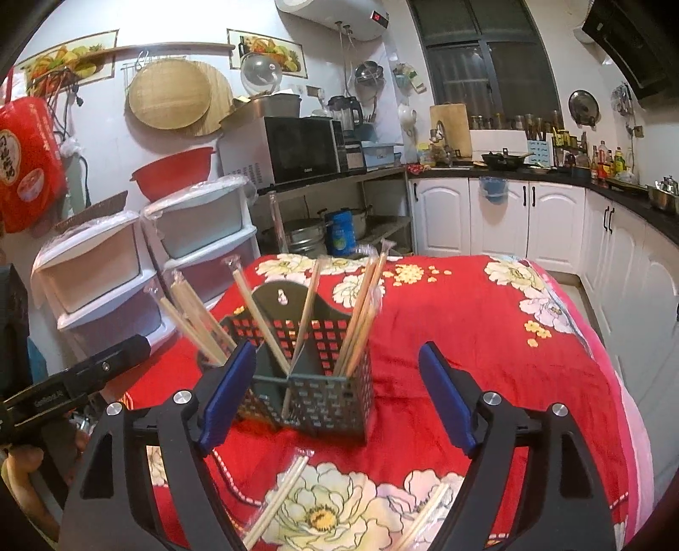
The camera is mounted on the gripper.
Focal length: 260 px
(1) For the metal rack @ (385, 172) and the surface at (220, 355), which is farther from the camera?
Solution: metal rack @ (385, 172)
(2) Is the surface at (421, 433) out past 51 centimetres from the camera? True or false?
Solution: false
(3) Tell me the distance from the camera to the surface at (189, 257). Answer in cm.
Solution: 64.3
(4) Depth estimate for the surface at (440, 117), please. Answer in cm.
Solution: 173.1
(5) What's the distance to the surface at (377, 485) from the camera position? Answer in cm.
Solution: 18.7
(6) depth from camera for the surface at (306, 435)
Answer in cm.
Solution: 25.4
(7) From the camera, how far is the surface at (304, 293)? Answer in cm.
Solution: 25.9
